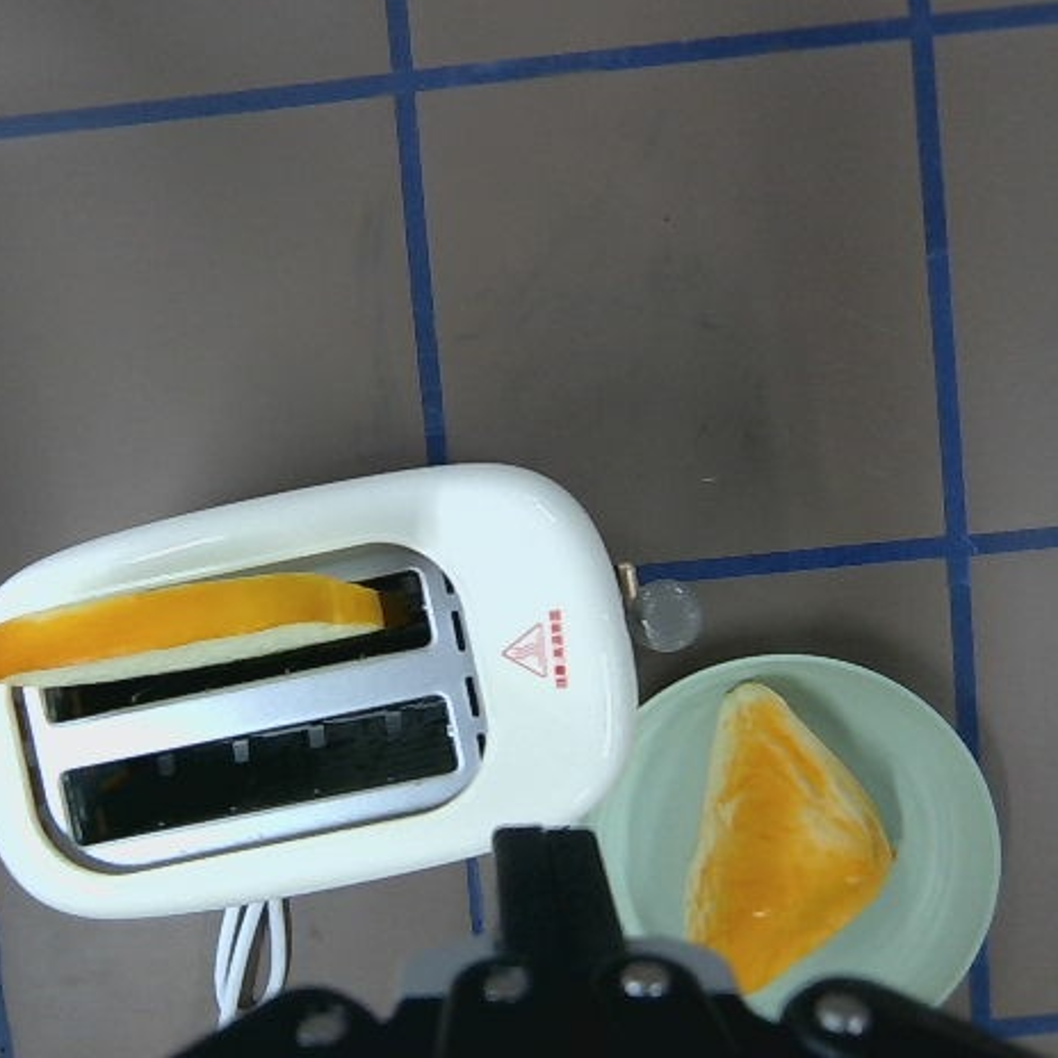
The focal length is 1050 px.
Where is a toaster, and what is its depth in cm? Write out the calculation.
Pixel: (372, 755)
Opposite edges: (258, 497), (335, 886)
Span in the image = √((335 - 258)² + (886 - 497)²) = 397 px
Physical span ≈ 13.1 cm
Distance from the camera = focal length × physical span / span in the image = 1050 × 13.1 / 397 = 34.6 cm
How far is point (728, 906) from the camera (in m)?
0.469
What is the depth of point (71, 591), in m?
0.346
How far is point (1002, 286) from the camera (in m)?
0.490
